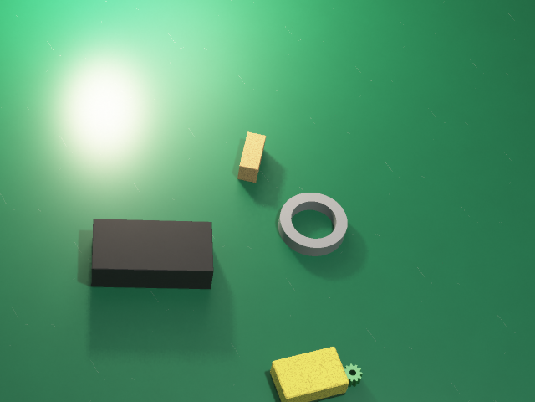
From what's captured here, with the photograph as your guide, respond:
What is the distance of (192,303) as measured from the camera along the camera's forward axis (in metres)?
2.209

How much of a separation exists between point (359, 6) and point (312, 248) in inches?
23.40

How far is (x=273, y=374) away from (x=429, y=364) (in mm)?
255

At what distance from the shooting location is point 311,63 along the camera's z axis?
2.547m

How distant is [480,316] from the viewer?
7.408ft

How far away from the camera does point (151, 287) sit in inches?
87.25

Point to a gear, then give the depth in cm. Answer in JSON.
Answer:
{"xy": [353, 374], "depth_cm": 216.0}

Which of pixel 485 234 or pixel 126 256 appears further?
pixel 485 234

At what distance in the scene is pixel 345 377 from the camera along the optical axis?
83.36 inches

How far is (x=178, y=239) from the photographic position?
2216mm

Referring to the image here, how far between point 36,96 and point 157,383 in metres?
0.603

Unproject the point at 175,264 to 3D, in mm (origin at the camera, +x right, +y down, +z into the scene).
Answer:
(-144, 99, 2187)

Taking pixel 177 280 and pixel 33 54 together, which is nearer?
pixel 177 280

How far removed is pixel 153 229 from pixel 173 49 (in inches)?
17.42

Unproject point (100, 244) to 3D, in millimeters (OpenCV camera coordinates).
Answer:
(-263, 68, 2193)

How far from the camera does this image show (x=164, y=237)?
2215 millimetres

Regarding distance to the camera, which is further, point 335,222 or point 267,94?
point 267,94

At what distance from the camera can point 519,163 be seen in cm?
246.1
